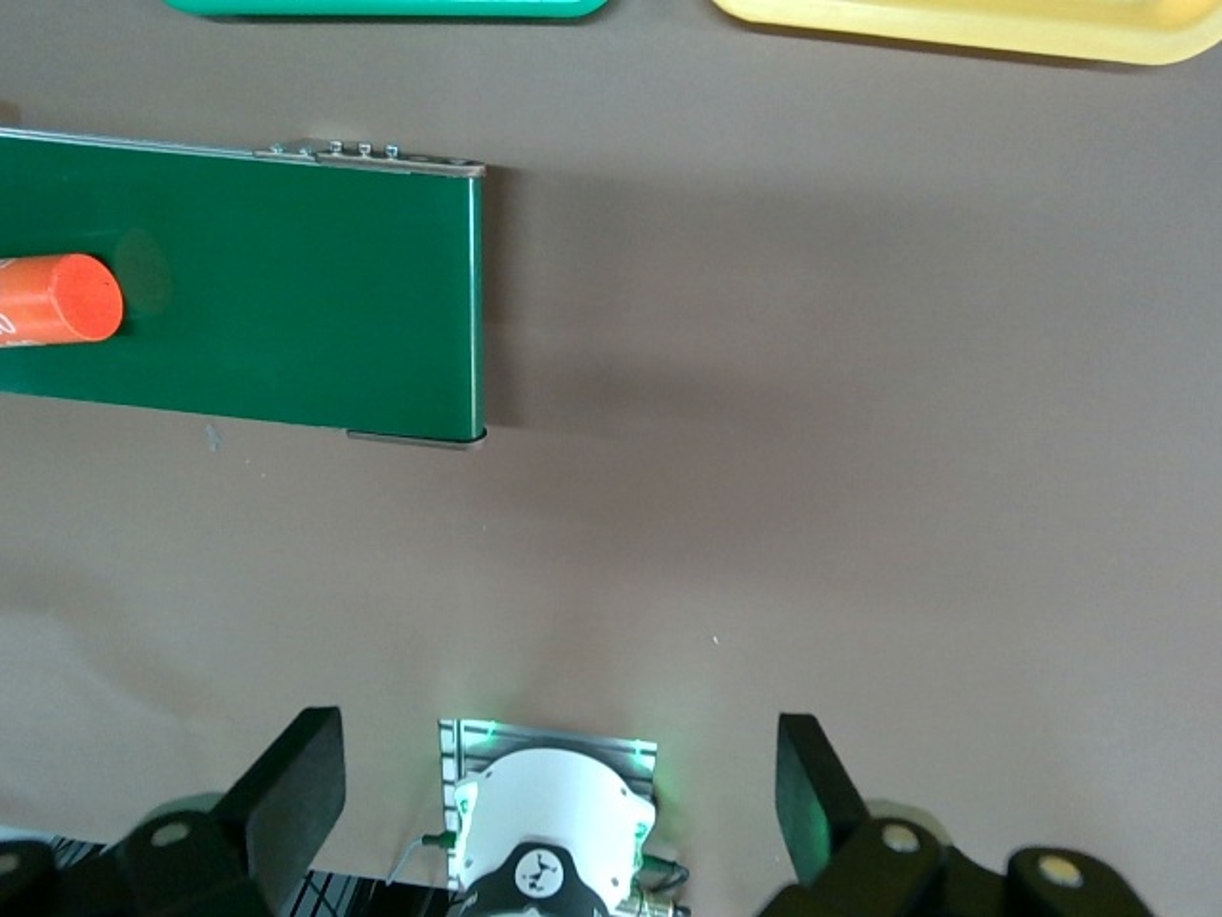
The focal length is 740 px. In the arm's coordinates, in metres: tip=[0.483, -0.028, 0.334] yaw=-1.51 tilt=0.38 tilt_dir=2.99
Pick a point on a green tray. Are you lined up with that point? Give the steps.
Green tray: pixel (298, 277)
Going straight down, the gripper lands at: (636, 305)
Error right in the image: about -0.179 m
Error up in the image: about 0.032 m
Image right, in the arm's axes = (cos(yaw), sin(yaw)) = (cos(-1.51), sin(-1.51)) = (0.061, -0.998)
Image up, in the arm's axes = (-sin(yaw), cos(yaw)) = (0.998, 0.061)
Move = error right * image right + error up * image up = -0.179 * (0.061, -0.998) + 0.032 * (0.998, 0.061) = (0.021, 0.181) m
New position = tip + move = (0.483, -0.028) + (0.021, 0.181) = (0.504, 0.153) m
Distance to move = sqrt(0.021^2 + 0.181^2) = 0.182 m
Lined up (within 0.02 m)? 0.182 >= 0.02, so no
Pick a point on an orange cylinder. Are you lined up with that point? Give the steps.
Orange cylinder: pixel (58, 297)
Going straight down, the gripper lands at: (636, 305)
Error right in the image: about -0.290 m
Error up in the image: about 0.031 m
Image right, in the arm's axes = (cos(yaw), sin(yaw)) = (cos(-1.51), sin(-1.51)) = (0.061, -0.998)
Image up, in the arm's axes = (-sin(yaw), cos(yaw)) = (0.998, 0.061)
Move = error right * image right + error up * image up = -0.290 * (0.061, -0.998) + 0.031 * (0.998, 0.061) = (0.013, 0.291) m
New position = tip + move = (0.483, -0.028) + (0.013, 0.291) = (0.496, 0.263) m
Distance to move = sqrt(0.013^2 + 0.291^2) = 0.291 m
Lined up (within 0.02 m)? 0.291 >= 0.02, so no
